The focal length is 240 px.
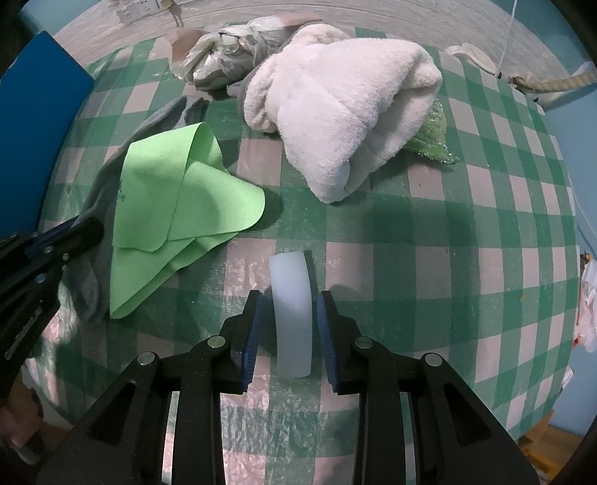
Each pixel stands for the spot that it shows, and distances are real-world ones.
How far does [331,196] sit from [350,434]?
5.84 inches

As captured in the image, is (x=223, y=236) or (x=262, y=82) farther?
(x=223, y=236)

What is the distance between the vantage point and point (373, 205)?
0.481ft

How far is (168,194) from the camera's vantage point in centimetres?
11.4

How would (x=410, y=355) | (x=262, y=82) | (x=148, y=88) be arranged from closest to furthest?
(x=262, y=82), (x=410, y=355), (x=148, y=88)

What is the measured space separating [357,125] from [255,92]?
0.225ft

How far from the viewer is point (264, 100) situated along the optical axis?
0.11 m

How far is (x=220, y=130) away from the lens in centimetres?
15.0

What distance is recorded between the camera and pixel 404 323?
13.2 cm

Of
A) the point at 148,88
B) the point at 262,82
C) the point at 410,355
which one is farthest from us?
the point at 148,88

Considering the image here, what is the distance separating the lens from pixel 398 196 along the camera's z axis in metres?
0.15

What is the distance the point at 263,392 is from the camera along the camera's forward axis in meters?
0.12

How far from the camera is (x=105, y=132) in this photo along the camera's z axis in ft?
0.46

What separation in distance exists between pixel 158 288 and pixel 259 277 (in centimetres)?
6.8

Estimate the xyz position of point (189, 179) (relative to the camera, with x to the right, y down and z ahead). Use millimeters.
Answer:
(-60, -35, 117)

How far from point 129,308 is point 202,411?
4.44 inches

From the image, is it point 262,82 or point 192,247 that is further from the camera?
point 192,247

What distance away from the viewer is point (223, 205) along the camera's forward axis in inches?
4.74

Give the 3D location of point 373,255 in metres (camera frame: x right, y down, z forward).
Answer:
(0.047, 0.008, 0.141)

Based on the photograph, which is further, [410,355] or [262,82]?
[410,355]

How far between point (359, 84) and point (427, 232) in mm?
112

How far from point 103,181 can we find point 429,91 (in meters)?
0.21

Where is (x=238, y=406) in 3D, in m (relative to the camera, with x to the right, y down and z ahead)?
(-0.035, 0.100, 0.114)
